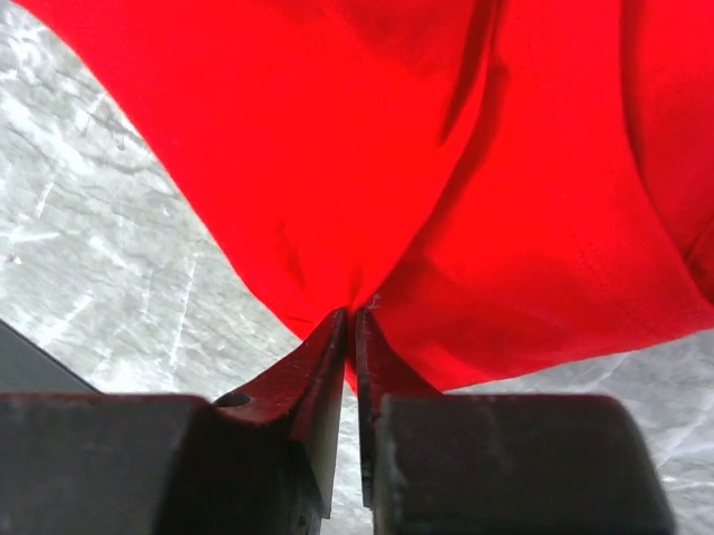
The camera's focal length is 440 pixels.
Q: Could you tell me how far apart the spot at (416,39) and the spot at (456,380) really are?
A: 0.119 metres
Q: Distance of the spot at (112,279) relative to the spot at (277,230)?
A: 0.127 metres
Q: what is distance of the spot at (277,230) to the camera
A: 0.165 metres
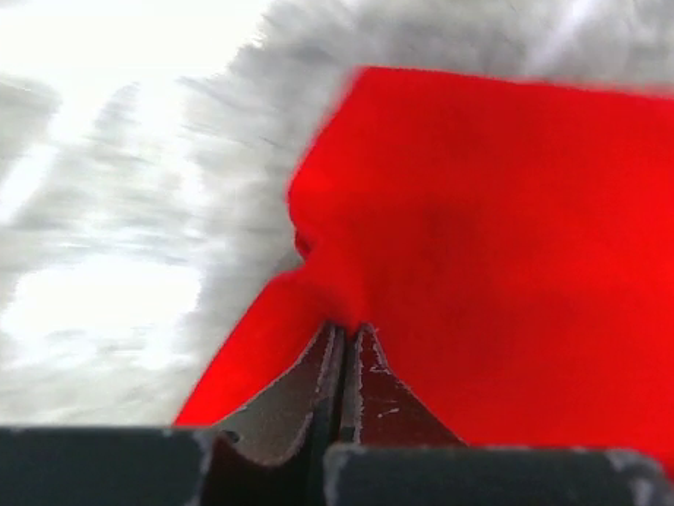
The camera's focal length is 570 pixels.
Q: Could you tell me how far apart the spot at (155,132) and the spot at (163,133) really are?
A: 0.002 metres
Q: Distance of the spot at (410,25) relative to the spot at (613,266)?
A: 0.093 metres
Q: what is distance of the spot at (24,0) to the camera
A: 0.135 metres
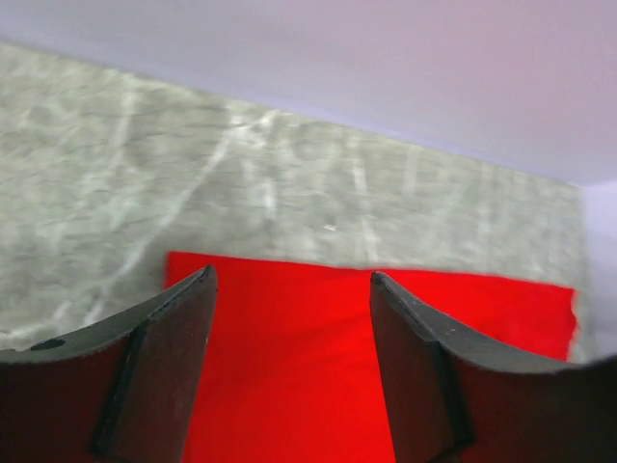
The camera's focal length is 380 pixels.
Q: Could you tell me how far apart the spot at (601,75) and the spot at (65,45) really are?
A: 0.360 metres
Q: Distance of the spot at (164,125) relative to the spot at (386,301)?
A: 0.199 metres
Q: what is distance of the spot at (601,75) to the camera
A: 0.274 metres
